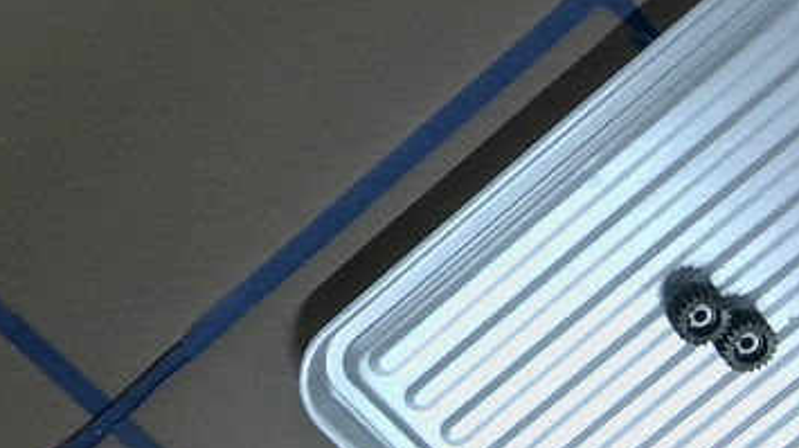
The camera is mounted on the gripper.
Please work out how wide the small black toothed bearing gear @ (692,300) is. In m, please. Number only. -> 0.020
